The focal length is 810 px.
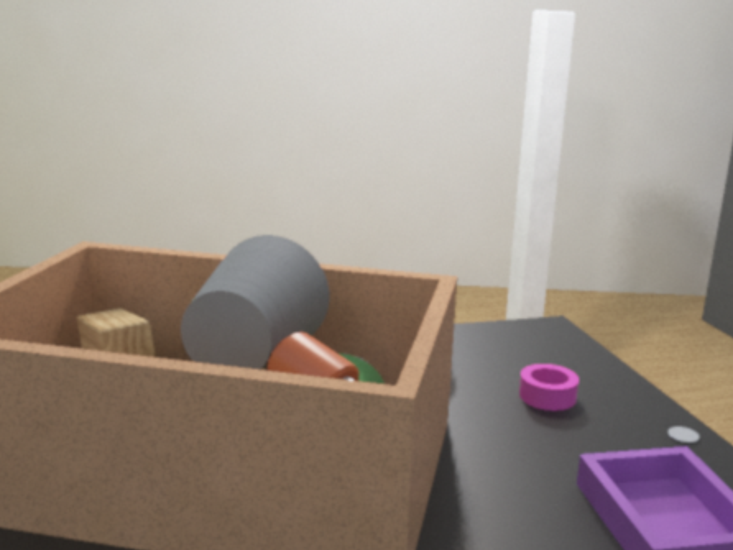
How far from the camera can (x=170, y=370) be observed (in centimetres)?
43.5

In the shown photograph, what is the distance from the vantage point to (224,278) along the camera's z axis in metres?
0.514

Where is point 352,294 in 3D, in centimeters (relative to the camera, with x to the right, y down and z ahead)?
(-1.0, 1.5, 60.5)

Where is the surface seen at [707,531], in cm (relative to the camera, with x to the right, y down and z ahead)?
(21.3, 16.0, 50.1)

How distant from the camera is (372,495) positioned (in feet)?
1.418

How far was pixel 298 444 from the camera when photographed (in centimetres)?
43.2

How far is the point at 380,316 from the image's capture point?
1.986 feet

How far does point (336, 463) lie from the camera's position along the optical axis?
1.414 feet

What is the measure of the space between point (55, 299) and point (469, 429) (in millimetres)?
324

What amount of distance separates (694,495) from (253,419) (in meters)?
0.307

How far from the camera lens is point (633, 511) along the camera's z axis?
1.592ft

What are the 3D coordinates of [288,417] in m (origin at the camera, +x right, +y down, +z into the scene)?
(-0.041, 0.075, 0.428)

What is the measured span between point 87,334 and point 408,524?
0.279m

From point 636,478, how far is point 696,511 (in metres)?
0.044

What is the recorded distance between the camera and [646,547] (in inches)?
18.07

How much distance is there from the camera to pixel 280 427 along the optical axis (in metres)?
0.431
